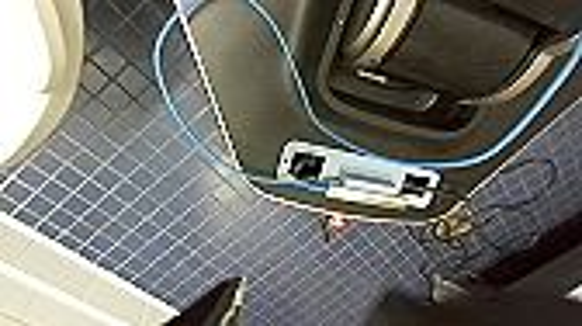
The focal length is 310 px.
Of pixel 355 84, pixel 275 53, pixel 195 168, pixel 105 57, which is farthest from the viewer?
pixel 195 168

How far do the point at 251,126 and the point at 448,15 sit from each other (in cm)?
21.5

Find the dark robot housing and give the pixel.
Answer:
(261, 112)

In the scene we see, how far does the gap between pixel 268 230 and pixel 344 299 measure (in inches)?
16.13

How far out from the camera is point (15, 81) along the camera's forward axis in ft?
0.667

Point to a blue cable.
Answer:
(161,74)

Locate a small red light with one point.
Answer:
(337, 223)

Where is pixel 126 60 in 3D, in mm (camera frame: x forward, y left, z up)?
(600, 309, 215)

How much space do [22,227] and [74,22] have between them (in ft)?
2.373

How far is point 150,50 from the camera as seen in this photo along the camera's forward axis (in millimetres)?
597

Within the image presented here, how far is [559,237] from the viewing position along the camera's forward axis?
3.591 feet

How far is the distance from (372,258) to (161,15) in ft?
2.802

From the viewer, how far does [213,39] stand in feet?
1.032

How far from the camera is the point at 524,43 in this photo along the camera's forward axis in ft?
0.903

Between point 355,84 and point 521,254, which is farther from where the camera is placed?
point 521,254

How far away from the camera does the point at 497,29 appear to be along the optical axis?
0.876 ft

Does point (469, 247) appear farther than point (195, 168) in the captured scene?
Yes

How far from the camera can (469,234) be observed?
3.295 feet

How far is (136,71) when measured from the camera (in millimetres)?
611

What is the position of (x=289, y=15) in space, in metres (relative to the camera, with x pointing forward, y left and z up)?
(0.316, -0.003, 0.159)
